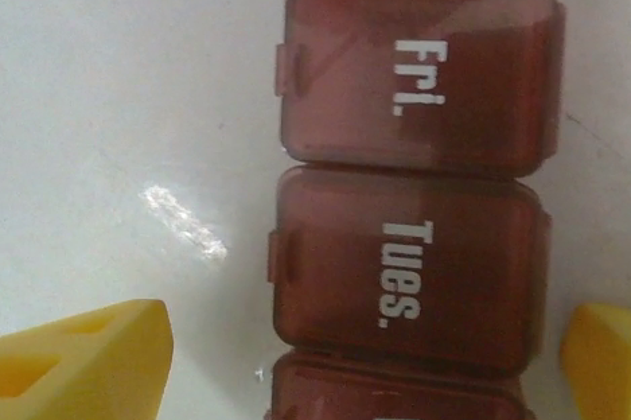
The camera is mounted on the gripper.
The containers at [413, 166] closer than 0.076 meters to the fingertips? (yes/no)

Yes.

